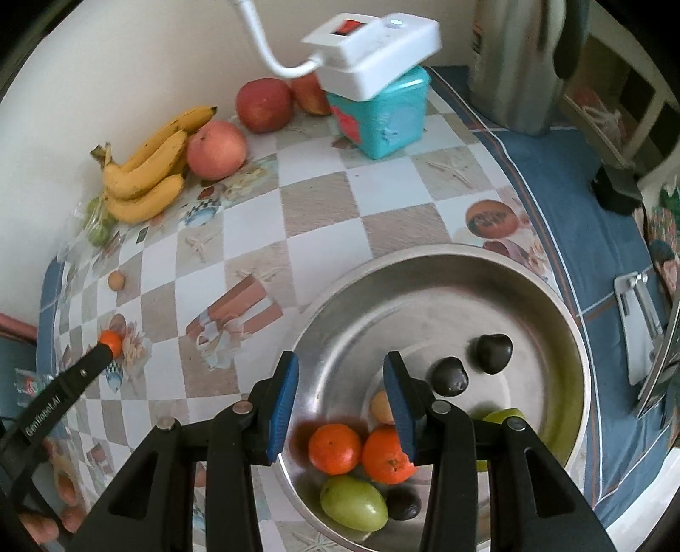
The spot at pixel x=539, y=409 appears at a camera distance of 14.2 cm.
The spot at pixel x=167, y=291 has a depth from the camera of 23.9 cm.
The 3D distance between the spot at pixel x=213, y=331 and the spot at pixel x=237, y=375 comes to 4.8 cm.
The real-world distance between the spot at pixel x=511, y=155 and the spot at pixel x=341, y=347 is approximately 26.5 cm.
